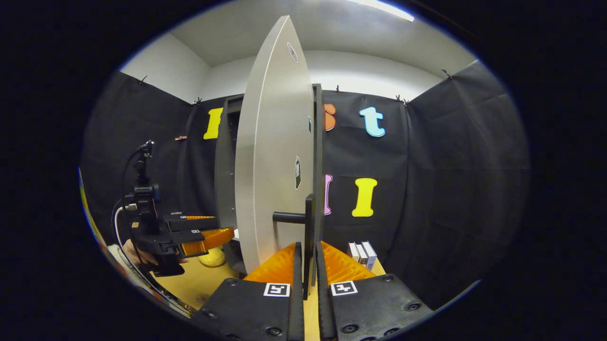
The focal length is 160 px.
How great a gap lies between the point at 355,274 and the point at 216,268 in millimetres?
1032

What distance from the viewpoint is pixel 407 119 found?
38.09 inches

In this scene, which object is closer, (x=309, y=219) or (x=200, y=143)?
(x=309, y=219)

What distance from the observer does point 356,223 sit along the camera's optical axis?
3.440 feet

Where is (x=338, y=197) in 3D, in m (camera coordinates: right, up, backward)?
(0.243, -0.192, -1.074)

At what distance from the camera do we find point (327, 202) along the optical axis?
1.085m

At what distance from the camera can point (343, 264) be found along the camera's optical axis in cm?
8.8

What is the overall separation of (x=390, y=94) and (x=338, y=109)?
0.558 m

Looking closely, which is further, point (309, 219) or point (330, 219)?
point (330, 219)

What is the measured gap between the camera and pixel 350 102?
1.064 m

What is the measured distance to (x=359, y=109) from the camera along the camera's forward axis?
105.0 cm

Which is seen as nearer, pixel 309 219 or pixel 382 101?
pixel 309 219

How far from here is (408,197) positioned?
0.948 meters

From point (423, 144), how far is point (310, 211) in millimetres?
1147

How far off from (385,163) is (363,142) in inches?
9.74

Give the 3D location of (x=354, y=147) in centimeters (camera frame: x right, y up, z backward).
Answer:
(36.3, 22.3, -105.7)

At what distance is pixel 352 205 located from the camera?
105.7cm

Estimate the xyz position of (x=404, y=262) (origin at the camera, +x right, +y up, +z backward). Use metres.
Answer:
(0.798, -0.803, -0.830)

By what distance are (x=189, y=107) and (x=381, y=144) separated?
1731mm

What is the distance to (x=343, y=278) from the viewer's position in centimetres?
6.9

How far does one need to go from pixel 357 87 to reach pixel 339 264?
1.446 meters
